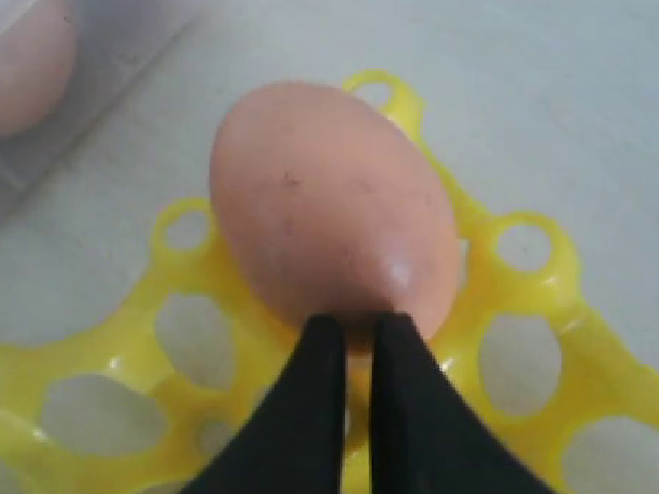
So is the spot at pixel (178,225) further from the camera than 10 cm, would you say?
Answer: yes
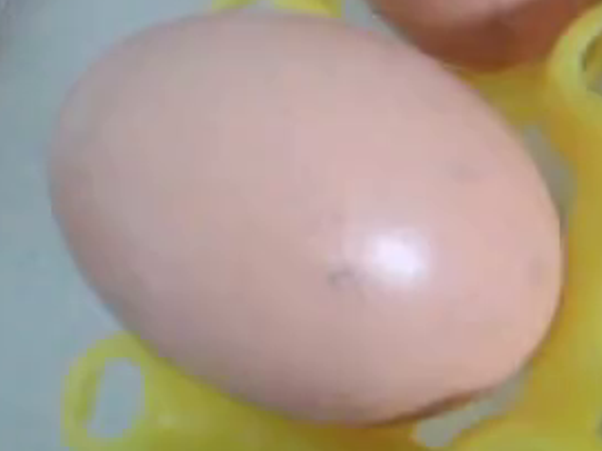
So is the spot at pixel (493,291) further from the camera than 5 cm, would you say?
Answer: yes
